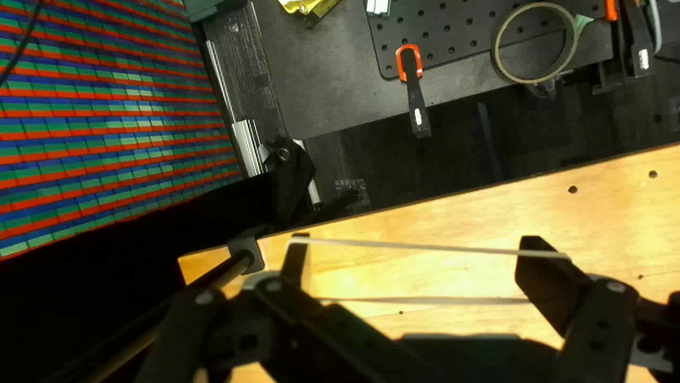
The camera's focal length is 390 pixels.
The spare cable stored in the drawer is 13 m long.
(1) Need depth of the spot at (402,182) from the camera.
Solution: roughly 1.417 m
(2) Can you see whether the tape roll at (499,48) or the spot at (82,20) is farther from the camera?
Solution: the spot at (82,20)
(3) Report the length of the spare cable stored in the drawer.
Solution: The spare cable in the drawer is 13 m long.
(4) How much more distant from the viewpoint is the spot at (330,79) than the spot at (644,216)?
Solution: roughly 0.158 m
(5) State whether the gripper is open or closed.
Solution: The gripper is open.
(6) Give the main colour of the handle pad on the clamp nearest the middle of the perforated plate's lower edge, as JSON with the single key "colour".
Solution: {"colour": "black"}
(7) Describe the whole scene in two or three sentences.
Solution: A black gripper with a pale band stretched between its fingers is held over a light wooden surface with a few small holes in it. Beyond that is a dark work surface with a perforated black plate, a roll of tape and clamps with orange parts. On the left is a panel patterned with rows of red, green and blue.
